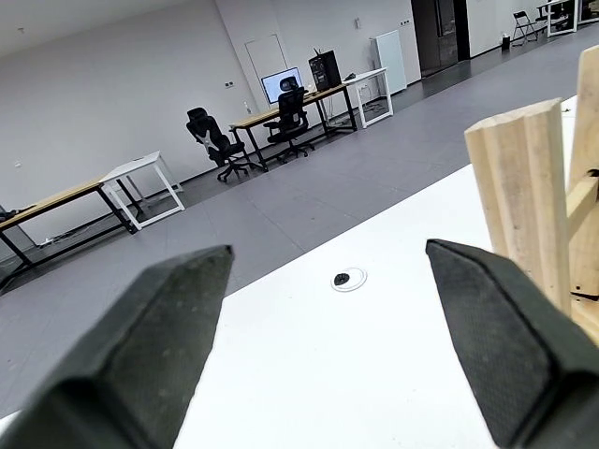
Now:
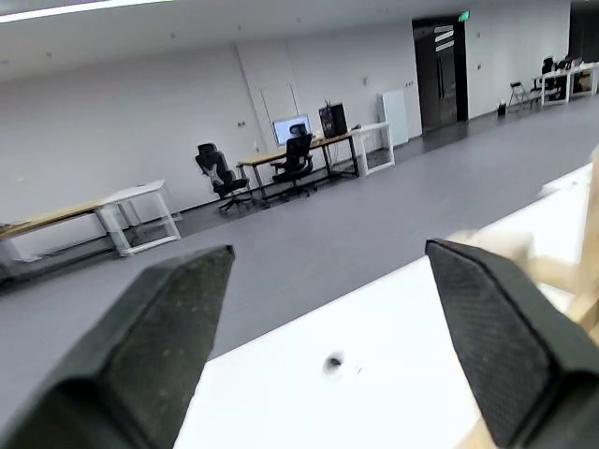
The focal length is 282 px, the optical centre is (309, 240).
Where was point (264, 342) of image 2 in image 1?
[271, 280]
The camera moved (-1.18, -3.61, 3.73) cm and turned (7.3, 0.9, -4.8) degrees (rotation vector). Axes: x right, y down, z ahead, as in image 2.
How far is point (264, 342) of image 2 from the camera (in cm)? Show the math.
Match in image 1: (271, 280)
Lens distortion: small
Corrected for the turn = (271, 280) rotated by (-7.3, -0.9, 4.8) degrees = (261, 314)
Shift in y = 314 − 342 = -28 px
Pixels from centre = 314 − 240 = 74 px
Depth = (focal length × move down − pixels from centre × move ahead) ÷ shift = (282 × (-3.61) − 74 × 3.73) ÷ (-28) = (-1018.02 − 276.02) ÷ (-28) = -1294.04 ÷ (-28) = 46.2 cm
